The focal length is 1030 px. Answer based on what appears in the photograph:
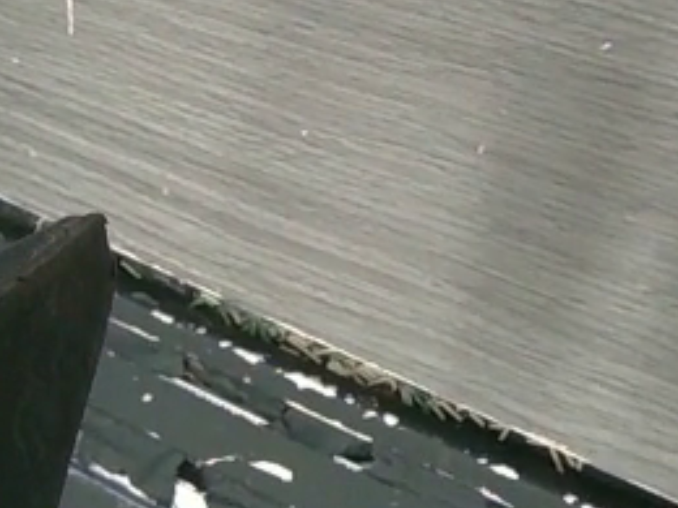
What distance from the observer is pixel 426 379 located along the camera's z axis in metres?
0.294

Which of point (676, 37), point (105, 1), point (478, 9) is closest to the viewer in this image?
point (676, 37)

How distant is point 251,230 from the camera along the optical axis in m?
0.316

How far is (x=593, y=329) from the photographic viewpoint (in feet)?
0.889

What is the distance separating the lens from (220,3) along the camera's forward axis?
0.313m

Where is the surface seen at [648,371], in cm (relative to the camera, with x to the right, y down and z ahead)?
(8.0, 3.0, 26.5)

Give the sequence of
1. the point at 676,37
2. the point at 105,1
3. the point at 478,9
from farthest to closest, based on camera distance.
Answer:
1. the point at 105,1
2. the point at 478,9
3. the point at 676,37

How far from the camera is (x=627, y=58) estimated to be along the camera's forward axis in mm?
258

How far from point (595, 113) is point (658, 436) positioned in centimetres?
8.5

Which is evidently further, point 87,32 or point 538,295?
point 87,32

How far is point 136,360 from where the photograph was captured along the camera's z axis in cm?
34.0

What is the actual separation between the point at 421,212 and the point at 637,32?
0.078m

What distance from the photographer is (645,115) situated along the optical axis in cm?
25.8

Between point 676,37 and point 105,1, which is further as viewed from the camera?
point 105,1

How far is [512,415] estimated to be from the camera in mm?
284

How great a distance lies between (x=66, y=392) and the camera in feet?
0.456

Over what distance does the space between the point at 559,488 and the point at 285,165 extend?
4.72 inches

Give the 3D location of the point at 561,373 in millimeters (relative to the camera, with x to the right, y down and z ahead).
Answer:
(60, 32, 276)

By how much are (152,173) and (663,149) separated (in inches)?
6.32

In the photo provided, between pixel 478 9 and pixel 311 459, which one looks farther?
pixel 311 459

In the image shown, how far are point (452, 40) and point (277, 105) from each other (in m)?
0.059

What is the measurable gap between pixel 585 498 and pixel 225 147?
146 mm

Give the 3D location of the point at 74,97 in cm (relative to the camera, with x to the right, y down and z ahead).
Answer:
(-8.7, -5.2, 34.2)
